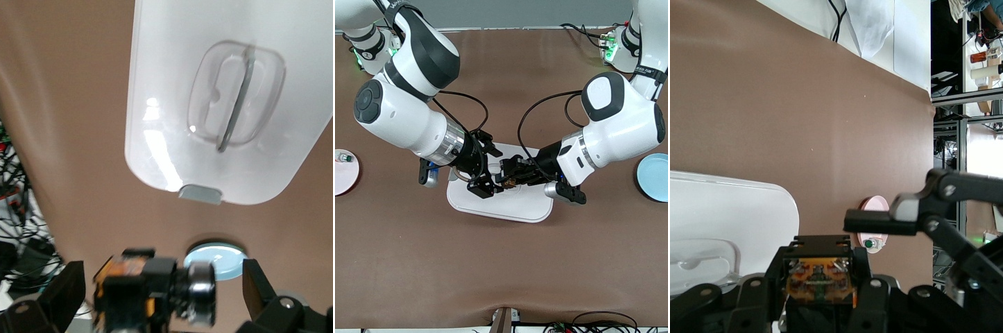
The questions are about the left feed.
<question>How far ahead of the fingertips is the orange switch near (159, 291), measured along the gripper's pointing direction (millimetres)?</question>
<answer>Around 39 millimetres</answer>
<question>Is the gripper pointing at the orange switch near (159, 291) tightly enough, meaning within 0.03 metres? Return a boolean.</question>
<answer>False</answer>
